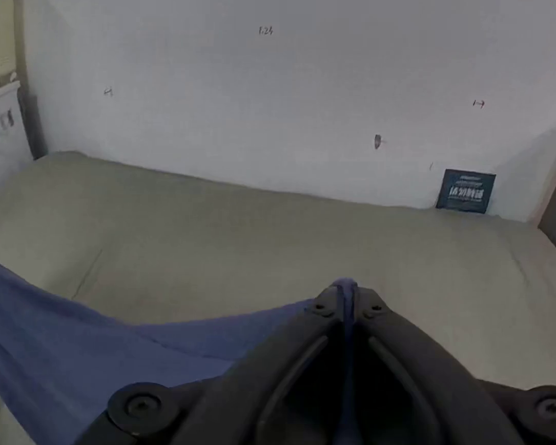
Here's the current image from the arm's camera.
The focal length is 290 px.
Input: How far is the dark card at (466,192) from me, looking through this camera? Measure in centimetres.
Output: about 76.5 cm
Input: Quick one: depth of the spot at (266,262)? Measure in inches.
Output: about 26.3 in
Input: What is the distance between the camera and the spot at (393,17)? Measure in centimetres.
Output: about 53.9 cm
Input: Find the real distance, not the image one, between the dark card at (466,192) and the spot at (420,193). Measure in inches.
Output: about 5.8 in
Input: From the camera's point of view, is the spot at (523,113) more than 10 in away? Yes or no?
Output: yes
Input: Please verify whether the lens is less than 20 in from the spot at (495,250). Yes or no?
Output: no
